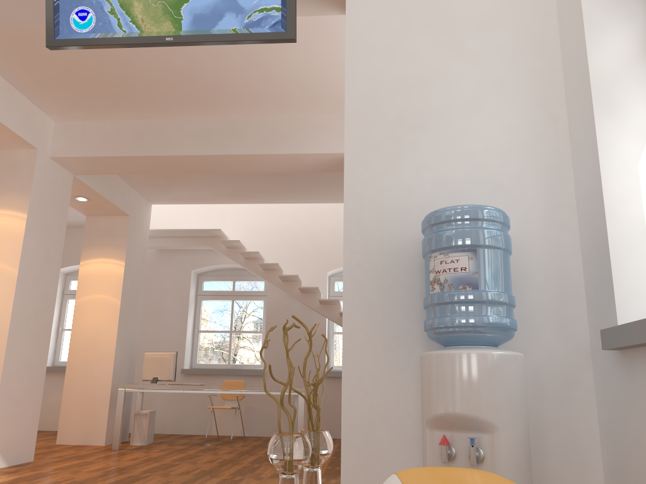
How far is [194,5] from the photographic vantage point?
9.92 feet

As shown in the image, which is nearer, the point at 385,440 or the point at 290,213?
the point at 385,440

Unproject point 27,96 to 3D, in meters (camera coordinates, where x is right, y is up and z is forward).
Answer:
(-2.82, 1.39, 5.34)

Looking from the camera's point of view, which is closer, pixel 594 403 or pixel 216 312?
pixel 594 403

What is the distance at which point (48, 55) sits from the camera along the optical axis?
15.3ft

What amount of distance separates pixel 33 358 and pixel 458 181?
4.66 m

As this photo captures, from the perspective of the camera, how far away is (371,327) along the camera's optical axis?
2.62 metres

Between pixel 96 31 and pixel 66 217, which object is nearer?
pixel 96 31

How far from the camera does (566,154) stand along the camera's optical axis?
2.76 m

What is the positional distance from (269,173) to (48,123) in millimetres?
2580

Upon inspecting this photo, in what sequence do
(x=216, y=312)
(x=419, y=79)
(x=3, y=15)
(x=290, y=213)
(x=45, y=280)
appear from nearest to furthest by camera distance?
(x=419, y=79) < (x=3, y=15) < (x=45, y=280) < (x=290, y=213) < (x=216, y=312)

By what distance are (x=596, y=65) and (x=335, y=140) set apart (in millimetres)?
3212

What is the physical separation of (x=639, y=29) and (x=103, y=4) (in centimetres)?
272

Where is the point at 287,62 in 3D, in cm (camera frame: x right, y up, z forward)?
(-29, 151, 470)

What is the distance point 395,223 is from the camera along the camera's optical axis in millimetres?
2742

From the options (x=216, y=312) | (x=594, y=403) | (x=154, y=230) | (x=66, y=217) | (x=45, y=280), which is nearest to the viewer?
(x=594, y=403)

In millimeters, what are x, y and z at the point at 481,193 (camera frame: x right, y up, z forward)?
(778, 237, 2743)

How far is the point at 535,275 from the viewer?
8.61 feet

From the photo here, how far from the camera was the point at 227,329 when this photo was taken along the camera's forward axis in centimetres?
1126

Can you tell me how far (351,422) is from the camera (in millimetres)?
2521

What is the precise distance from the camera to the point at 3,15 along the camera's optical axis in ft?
11.6

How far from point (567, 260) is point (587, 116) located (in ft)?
2.20

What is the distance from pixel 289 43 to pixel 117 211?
4118 mm
